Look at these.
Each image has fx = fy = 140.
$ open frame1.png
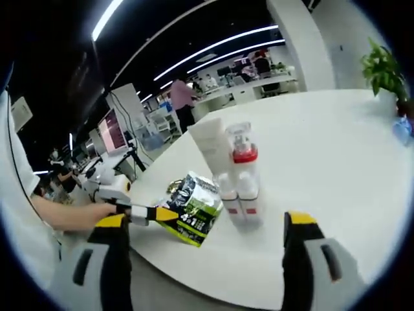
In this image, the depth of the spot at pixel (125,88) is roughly 376.6 cm.
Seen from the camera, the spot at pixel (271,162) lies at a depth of 33.6 cm.
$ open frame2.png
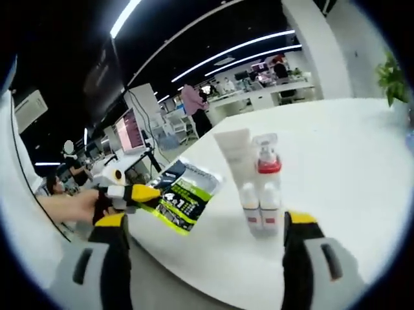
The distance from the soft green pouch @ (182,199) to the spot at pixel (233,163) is 10.0 cm.
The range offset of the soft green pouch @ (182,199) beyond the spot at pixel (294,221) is 13.8 cm.
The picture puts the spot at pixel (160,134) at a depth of 397.3 cm.
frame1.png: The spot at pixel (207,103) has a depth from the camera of 300.2 cm.
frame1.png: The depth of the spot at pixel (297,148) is 32.8 cm.
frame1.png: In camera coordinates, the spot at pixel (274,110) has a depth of 66.1 cm.
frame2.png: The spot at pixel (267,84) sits 339.1 cm from the camera.
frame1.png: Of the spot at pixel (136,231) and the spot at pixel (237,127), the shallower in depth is the spot at pixel (237,127).
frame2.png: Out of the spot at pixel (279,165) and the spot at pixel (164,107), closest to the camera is the spot at pixel (279,165).
